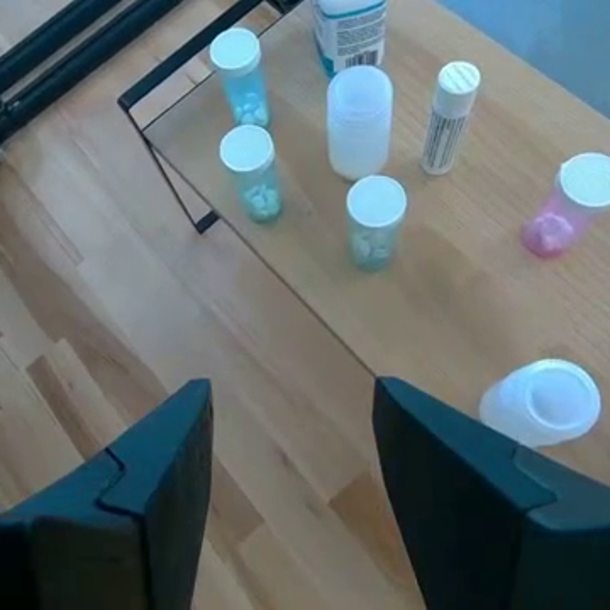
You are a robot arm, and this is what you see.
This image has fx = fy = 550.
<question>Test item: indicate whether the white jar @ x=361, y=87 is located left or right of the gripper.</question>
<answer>Right, I think.</answer>
